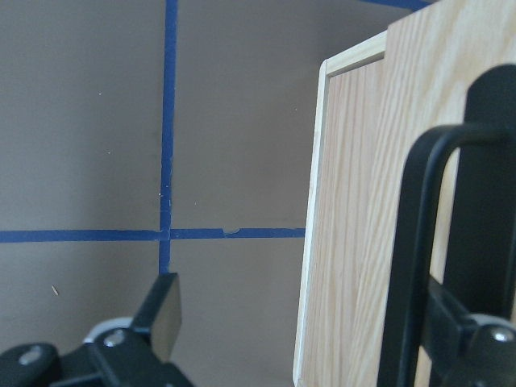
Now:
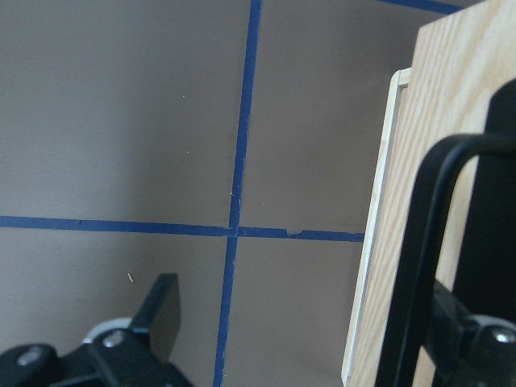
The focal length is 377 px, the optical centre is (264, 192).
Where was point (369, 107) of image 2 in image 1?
[299, 98]
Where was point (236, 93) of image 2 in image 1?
[157, 88]
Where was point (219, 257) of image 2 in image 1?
[152, 262]
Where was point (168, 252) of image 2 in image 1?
[95, 261]
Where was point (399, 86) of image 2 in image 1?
[327, 76]
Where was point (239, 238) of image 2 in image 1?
[172, 241]
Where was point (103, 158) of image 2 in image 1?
[15, 163]
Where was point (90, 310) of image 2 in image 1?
[12, 329]
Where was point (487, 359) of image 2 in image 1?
on the gripper
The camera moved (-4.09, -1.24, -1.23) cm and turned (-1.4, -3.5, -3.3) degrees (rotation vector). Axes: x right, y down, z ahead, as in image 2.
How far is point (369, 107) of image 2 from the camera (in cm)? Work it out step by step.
In image 1: (299, 98)
Lens distortion: small
Without the rotation = (299, 98) rotated by (1.4, 3.5, 3.3) degrees = (328, 90)
Shift in x = 328 - 369 = -41 px
Pixels from centre = 328 - 264 = 64 px
Depth = (focal length * move right - pixels from centre * move ahead) / shift = (377 * (-4.09) - 64 * (-1.23)) / (-41) = (-1541.93 - (-78.72)) / (-41) = -1463.21 / (-41) = 35.7 cm
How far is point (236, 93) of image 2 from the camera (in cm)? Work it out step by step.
In image 1: (157, 88)
Lens distortion: small
Without the rotation = (157, 88) rotated by (1.4, 3.5, 3.3) degrees = (187, 74)
Shift in x = 187 - 236 = -49 px
Pixels from centre = 187 - 264 = -77 px
Depth = (focal length * move right - pixels from centre * move ahead) / shift = (377 * (-4.09) - (-77) * (-1.23)) / (-49) = (-1541.93 - 94.71) / (-49) = -1636.64 / (-49) = 33.4 cm
